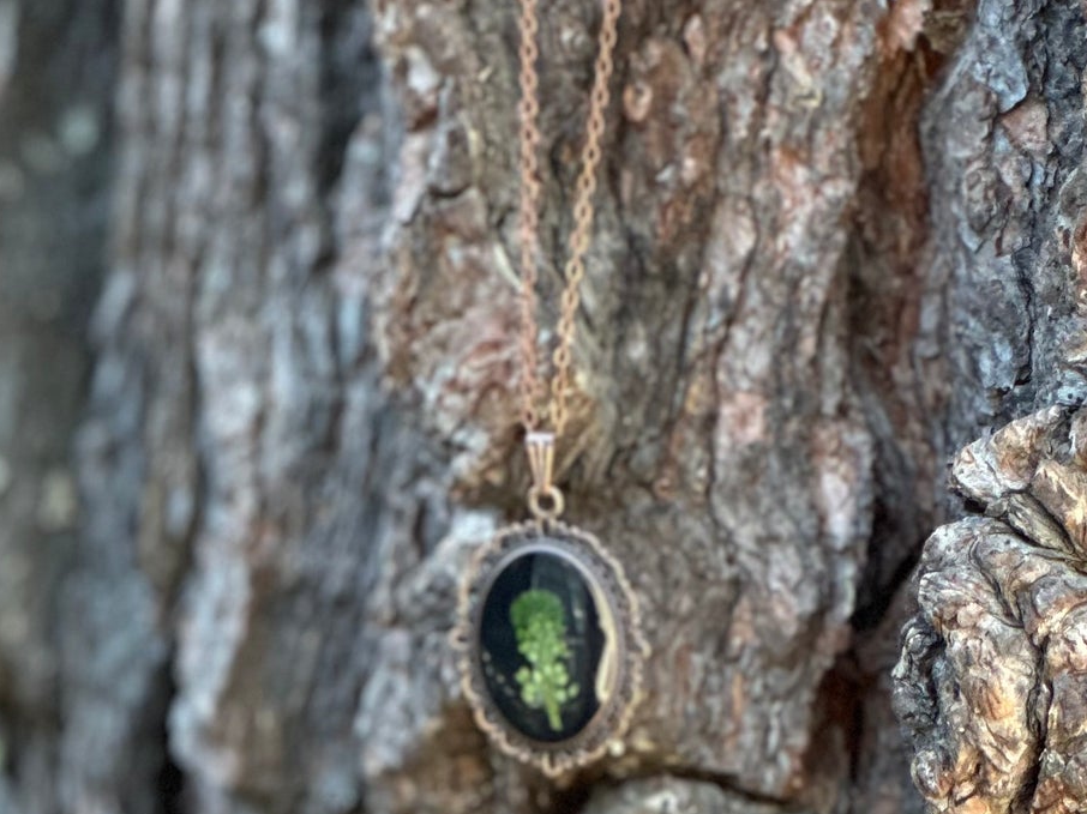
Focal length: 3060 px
Measure the pressed green fern for me, longest side.
about 1.7 cm

how wide the pendant near (547, 644) is?
about 2.2 cm

What's the depth of the pendant near (547, 644) in this frame?
about 36.1 cm

